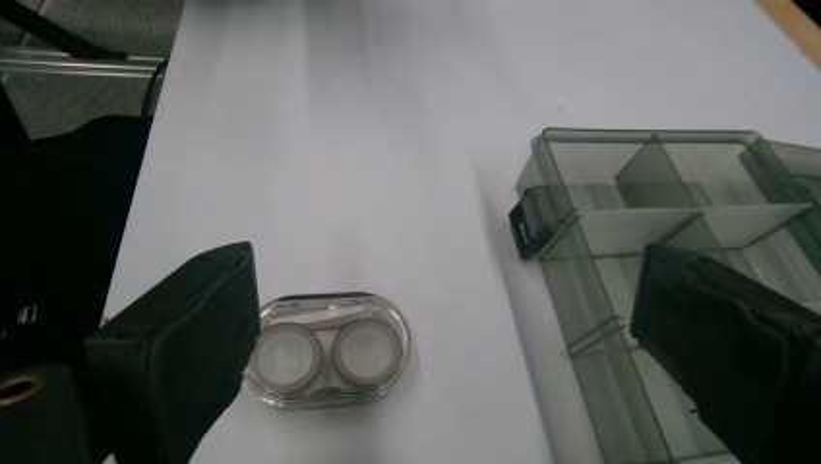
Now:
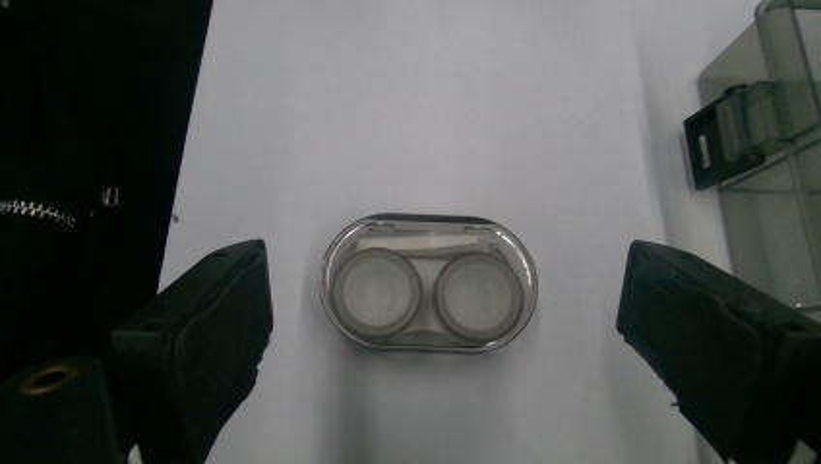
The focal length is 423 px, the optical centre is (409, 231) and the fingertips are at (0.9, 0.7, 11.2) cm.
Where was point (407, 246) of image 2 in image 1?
[309, 319]
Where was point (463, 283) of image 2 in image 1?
[355, 343]
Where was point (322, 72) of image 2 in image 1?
[237, 193]
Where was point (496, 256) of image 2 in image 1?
[379, 320]
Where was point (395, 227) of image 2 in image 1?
[299, 306]
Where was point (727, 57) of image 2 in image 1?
[526, 170]
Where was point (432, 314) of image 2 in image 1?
[332, 372]
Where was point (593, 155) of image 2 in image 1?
[449, 242]
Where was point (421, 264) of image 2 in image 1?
[320, 333]
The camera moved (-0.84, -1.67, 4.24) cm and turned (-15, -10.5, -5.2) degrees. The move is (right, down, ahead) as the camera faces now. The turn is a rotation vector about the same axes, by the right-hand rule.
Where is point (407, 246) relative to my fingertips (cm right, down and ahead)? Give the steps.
Same point in image 1: (309, 319)
Lens distortion: small
With the camera's turn undone = (309, 319) rotated by (15, 10.5, 5.2) degrees = (387, 200)
Parallax in y = 200 − 246 = -46 px
Pixels from centre = 200 − 231 = -31 px
Depth = (focal length × move down − pixels from centre × move ahead) / parallax = (423 × (-1.67) − (-31) × 4.24) / (-46) = (-706.41 − (-131.44)) / (-46) = -574.97 / (-46) = 12.5 cm
Right of the camera = (x − centre x) × depth / focal length = (407 − 409) × 12.5 / 423 = -0.1 cm
Down from the camera = (y − centre y) × depth / focal length = (246 − 231) × 12.5 / 423 = 0.4 cm
Offset = (right, down, depth) − fingertips = (-0.1, 0.4, 12.5) − (0.9, 0.7, 11.2) = (-1.0, -0.3, 1.3) cm
If I closed now, would that point be between the fingertips? maybe
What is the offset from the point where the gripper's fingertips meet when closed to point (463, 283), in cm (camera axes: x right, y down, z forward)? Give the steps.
Same point in image 1: (355, 343)
Lens distortion: small
With the camera's turn undone = (355, 343) rotated by (15, 10.5, 5.2) degrees = (429, 228)
Parallax in y = 228 − 283 = -55 px
Pixels from centre = 228 − 231 = -3 px
Depth = (focal length × move down − pixels from centre × move ahead) / parallax = (423 × (-1.67) − (-3) × 4.24) / (-55) = (-706.41 − (-12.72)) / (-55) = -693.69 / (-55) = 12.6 cm
Right of the camera = (x − centre x) × depth / focal length = (463 − 409) × 12.6 / 423 = 1.6 cm
Down from the camera = (y − centre y) × depth / focal length = (283 − 231) × 12.6 / 423 = 1.5 cm
Offset = (right, down, depth) − fingertips = (1.6, 1.5, 12.6) − (0.9, 0.7, 11.2) = (0.7, 0.8, 1.4) cm
If I closed now, would that point be between the fingertips? maybe
